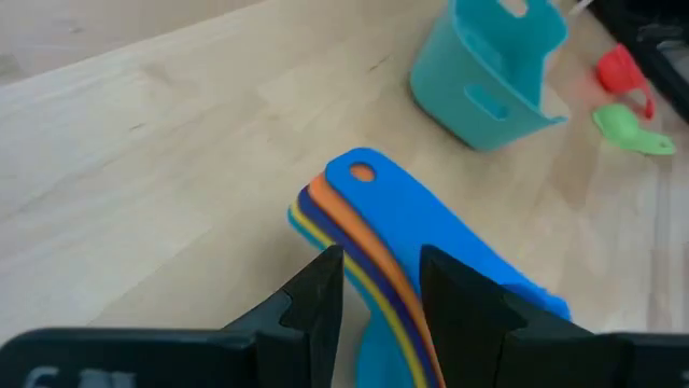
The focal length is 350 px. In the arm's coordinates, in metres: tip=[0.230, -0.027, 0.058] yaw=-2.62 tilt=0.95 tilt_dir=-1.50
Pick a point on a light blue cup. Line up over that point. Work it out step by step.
Light blue cup: pixel (477, 71)
Spot straight below the gripper: (358, 268)
Gap right in the image ≈ 0.079 m
Gap up in the image ≈ 0.127 m
Image right, in the arm's axes = (cos(yaw), sin(yaw)) = (cos(-2.62), sin(-2.62)) = (-0.867, -0.498)
Image up, in the arm's axes = (-sin(yaw), cos(yaw)) = (0.498, -0.867)
Move = gap right · image right + gap up · image up = 0.079 · (-0.867, -0.498) + 0.127 · (0.498, -0.867) = (-0.005, -0.149) m
Target = tip + move = (0.230, -0.027) + (-0.005, -0.149) = (0.225, -0.176) m
Distance to move = √((-0.005)² + (-0.149)²) = 0.149 m
Already lined up (within 0.02 m)? 0.149 ≥ 0.02, so no
